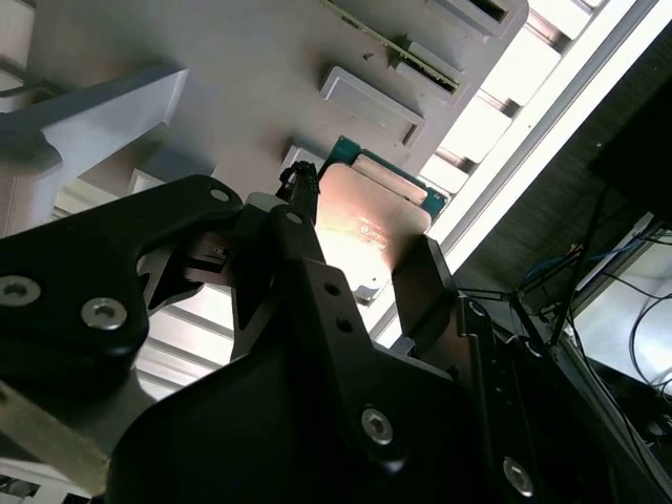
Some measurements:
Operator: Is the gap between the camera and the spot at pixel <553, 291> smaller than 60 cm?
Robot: no
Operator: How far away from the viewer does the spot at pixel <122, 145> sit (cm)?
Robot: It's roughly 18.6 cm from the lens.
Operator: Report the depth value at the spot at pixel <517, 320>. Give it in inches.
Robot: Somewhere near 46.5 in.
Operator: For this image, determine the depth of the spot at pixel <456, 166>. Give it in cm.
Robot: That's 25.7 cm.
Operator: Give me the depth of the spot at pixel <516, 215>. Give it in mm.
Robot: Estimated at 1196 mm.
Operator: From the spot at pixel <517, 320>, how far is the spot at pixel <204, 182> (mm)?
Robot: approx 1227 mm
